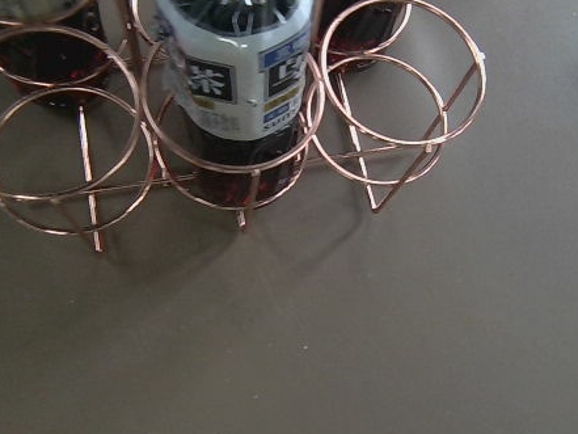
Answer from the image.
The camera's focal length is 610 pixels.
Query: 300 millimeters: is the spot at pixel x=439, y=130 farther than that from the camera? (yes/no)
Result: yes
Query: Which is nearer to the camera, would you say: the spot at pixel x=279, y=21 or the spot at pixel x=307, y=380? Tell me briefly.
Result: I'd say the spot at pixel x=279, y=21.
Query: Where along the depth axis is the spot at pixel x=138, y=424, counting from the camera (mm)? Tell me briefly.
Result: It's 380 millimeters away.
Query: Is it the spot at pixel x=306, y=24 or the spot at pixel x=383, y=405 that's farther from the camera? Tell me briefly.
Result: The spot at pixel x=383, y=405, I'd say.
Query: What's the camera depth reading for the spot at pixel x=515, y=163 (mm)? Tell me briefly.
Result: Depth: 445 millimeters.
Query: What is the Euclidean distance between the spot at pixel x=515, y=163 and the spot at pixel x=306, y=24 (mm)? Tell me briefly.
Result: Somewhere around 250 millimeters.
